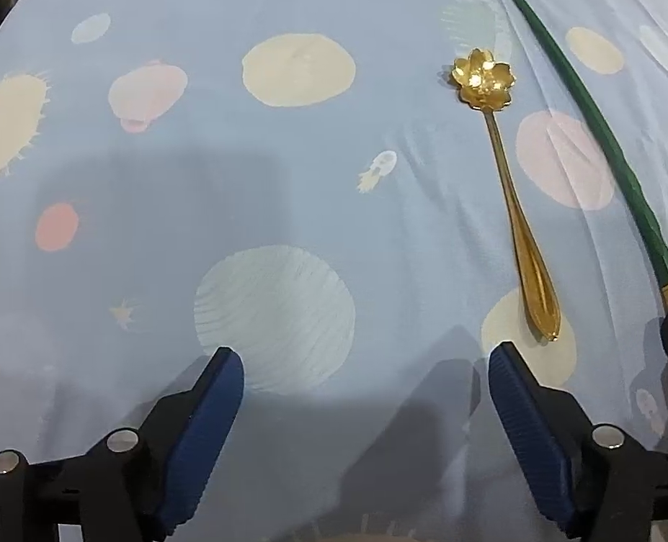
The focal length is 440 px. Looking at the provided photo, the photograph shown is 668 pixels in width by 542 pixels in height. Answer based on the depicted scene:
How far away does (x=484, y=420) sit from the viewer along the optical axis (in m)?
0.12

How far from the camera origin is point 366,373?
0.13m

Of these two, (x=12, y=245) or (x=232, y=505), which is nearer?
(x=232, y=505)

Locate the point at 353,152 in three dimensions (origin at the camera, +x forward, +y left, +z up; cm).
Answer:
(15.5, -0.7, 4.3)

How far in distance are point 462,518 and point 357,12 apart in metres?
0.21

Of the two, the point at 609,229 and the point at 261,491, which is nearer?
the point at 261,491

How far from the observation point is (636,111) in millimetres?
170

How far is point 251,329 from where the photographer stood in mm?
132

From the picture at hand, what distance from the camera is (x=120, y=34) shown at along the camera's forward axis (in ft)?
0.58

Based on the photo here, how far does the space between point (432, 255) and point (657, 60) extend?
20.0 cm

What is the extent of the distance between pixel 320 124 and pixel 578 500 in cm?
14.4

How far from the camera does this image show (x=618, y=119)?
0.548ft

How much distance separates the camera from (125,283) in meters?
0.14

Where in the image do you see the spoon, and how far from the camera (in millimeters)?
(514, 196), 151 millimeters

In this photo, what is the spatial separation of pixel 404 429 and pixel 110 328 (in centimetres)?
9.6

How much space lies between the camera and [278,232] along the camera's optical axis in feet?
0.47

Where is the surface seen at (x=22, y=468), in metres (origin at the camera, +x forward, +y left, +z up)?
(0.066, 0.063, -0.041)
